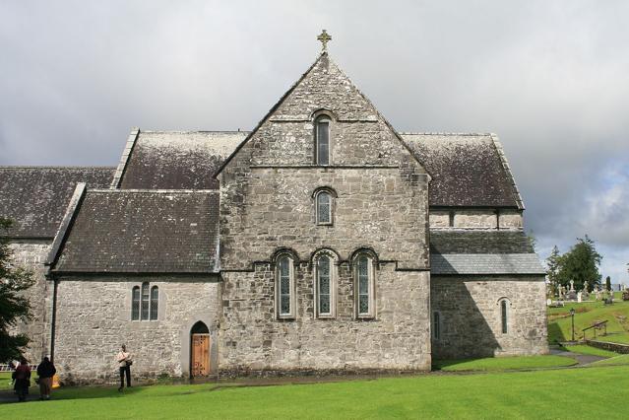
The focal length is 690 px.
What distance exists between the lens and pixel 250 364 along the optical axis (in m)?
30.7

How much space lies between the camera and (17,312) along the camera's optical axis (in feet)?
86.2

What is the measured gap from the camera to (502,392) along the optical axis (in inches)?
796

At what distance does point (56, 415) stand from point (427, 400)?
10.6 m

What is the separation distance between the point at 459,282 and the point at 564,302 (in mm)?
36997

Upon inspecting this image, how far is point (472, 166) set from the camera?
47.1 metres

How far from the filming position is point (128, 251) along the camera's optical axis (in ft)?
106

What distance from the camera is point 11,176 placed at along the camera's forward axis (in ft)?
154

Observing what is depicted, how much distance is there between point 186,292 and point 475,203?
21.6 m

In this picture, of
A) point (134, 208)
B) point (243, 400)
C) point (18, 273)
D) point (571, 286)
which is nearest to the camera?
point (243, 400)

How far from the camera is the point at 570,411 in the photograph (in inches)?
682

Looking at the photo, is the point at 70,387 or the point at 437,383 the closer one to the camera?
the point at 437,383

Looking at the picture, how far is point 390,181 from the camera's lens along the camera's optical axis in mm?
31953

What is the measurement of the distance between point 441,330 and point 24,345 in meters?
21.2

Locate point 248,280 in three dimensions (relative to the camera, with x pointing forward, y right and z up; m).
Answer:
(31.08, -2.99, -3.19)

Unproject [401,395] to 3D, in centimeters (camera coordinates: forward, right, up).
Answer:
(2077, 262, -562)

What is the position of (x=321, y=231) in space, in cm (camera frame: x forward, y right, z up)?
(3152, 32, -97)

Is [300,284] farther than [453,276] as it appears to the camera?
No

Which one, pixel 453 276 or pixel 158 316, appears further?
pixel 453 276

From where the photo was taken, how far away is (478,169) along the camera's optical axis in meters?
46.9

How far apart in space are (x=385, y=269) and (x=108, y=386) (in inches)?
523

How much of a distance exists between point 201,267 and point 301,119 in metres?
8.30

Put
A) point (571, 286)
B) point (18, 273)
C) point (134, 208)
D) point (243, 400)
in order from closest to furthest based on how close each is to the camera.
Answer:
point (243, 400)
point (18, 273)
point (134, 208)
point (571, 286)
